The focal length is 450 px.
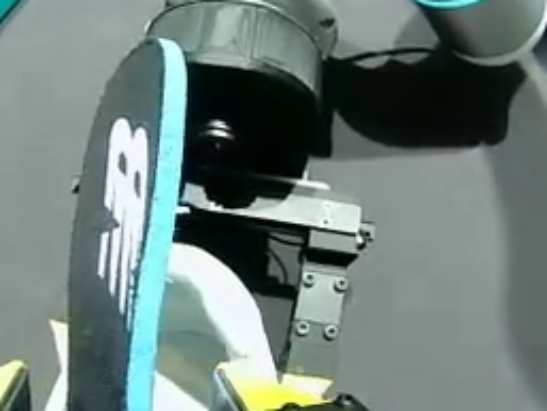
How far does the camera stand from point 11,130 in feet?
1.002

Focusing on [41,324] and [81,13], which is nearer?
[41,324]

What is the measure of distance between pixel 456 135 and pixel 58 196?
1.006 ft

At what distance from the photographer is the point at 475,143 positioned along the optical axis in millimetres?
343

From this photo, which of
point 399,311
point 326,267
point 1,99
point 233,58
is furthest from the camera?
point 1,99

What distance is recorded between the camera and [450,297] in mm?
261

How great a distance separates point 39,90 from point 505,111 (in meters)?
0.418

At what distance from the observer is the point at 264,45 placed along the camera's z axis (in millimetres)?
134

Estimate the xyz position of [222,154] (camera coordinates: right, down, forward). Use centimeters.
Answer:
(-1.8, -1.8, 15.8)

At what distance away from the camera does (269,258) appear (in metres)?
0.264

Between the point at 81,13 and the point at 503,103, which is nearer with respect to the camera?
the point at 503,103

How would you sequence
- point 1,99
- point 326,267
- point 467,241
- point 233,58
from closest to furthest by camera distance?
point 233,58 → point 326,267 → point 467,241 → point 1,99

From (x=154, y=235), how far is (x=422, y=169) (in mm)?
270

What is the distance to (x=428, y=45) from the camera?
16.65 inches

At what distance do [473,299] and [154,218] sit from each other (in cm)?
23.8

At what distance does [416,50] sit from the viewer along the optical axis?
41.4 centimetres

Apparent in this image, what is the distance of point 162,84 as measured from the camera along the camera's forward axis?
9.8 cm

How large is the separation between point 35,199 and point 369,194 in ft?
0.737

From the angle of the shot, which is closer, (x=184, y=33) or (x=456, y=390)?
(x=184, y=33)

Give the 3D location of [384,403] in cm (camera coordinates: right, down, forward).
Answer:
(6.5, 10.2, 22.0)

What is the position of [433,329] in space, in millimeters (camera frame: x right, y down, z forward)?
(98, 70, 248)

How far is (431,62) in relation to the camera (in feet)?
1.325

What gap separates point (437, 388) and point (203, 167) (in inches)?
6.94
